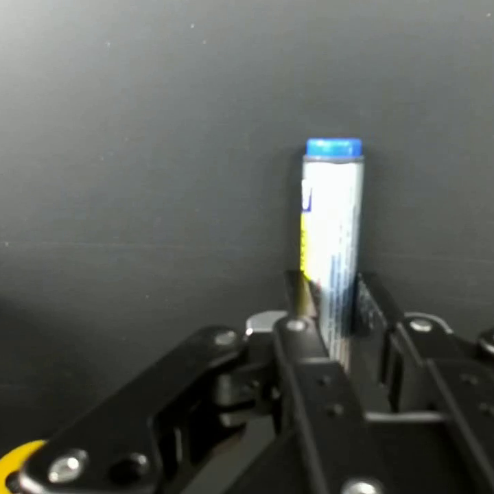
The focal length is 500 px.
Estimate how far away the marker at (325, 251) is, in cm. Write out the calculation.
Physical size ≈ 1.9 cm
Opposite edges: (299, 251), (358, 253)
Size in the image = √((358 - 299)² + (253 - 251)²) = 59 px
Depth = focal length × physical size / size in the image = 500 × 1.9 / 59 = 16.1 cm
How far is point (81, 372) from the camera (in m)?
0.197
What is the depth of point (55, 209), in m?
0.181
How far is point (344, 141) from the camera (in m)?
0.158
